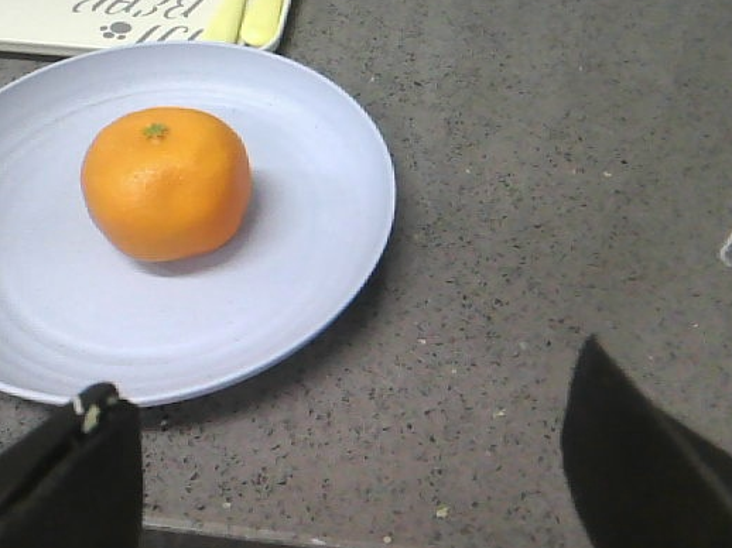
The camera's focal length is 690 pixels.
Which way, right or left, should a helper shove the orange seen at (166, 168), as seen by the camera, so the gap between it and the gripper grows?
left
With the picture turned half a revolution, where would the orange seen at (166, 168) lie relative to the gripper, left or right?
right
Is the plate seen at (9, 284) farther from the left or right edge of the photo?
right
